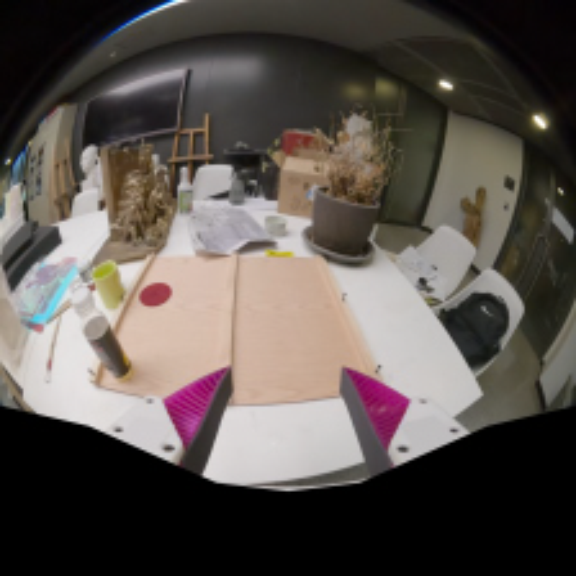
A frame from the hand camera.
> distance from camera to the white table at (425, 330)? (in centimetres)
51.7 centimetres
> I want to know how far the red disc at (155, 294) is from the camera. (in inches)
19.4 inches
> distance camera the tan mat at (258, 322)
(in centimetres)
47.7 centimetres
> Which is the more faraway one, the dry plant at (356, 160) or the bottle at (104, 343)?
The dry plant
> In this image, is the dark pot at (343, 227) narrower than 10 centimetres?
No
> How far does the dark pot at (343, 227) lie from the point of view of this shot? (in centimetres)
66.7 centimetres
